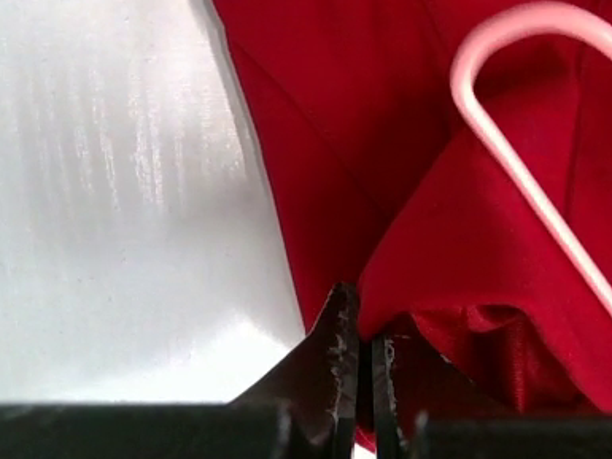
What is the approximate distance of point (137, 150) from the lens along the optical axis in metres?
0.15

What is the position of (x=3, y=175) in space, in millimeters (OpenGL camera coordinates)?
(-64, 12, -139)

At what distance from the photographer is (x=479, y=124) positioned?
14.4 cm

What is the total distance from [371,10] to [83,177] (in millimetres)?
75

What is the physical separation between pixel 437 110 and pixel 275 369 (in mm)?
83

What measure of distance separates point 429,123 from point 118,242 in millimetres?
79

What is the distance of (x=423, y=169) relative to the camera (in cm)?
15.2

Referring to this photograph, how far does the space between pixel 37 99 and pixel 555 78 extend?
11.8 cm

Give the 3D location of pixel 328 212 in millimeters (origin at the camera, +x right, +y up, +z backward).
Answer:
(6, 4, -152)

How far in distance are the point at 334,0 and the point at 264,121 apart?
0.103ft

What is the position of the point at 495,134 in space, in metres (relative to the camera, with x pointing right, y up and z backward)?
(0.045, 0.023, -0.144)

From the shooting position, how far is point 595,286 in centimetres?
16.3

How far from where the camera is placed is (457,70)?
143 mm

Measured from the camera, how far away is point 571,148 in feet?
0.50

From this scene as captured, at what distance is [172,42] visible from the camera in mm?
144

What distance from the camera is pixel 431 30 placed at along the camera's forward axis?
0.465 feet

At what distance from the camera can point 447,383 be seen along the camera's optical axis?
0.279 feet
